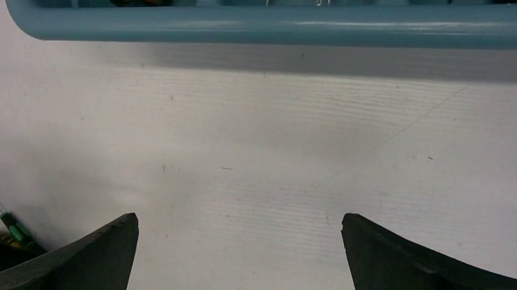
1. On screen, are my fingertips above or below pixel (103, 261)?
above
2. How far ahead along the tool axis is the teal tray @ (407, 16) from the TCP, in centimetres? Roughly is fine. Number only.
9
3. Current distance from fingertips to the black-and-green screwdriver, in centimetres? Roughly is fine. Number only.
34
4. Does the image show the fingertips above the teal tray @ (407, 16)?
no
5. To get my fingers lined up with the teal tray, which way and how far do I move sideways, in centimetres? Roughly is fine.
right by 9
